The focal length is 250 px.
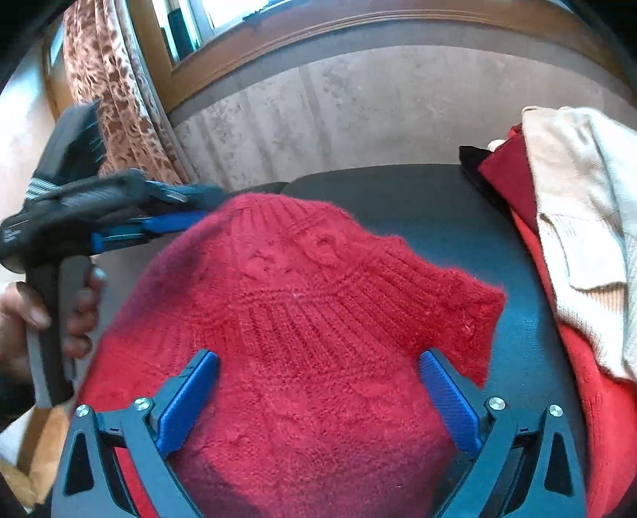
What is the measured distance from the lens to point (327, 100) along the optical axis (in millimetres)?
445

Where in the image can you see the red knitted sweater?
(309, 319)

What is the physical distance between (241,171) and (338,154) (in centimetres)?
30.4

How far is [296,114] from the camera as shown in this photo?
0.491m

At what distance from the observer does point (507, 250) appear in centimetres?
19.7

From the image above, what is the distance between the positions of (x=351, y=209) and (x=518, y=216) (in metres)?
0.216

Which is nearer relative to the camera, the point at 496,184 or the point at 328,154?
the point at 496,184

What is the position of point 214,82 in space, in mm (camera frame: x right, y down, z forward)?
(-276, -518, 457)

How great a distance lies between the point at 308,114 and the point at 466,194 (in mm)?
402

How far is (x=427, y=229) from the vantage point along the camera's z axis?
0.831 ft

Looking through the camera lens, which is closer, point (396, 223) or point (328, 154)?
point (396, 223)

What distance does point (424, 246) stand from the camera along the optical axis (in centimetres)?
23.5

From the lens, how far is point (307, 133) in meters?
0.521

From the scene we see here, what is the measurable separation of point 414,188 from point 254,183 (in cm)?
50.1

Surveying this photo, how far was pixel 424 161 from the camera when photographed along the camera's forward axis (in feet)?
1.548

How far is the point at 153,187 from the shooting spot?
6.00 inches

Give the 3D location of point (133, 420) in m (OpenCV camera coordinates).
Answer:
(-0.062, 0.048, 0.054)
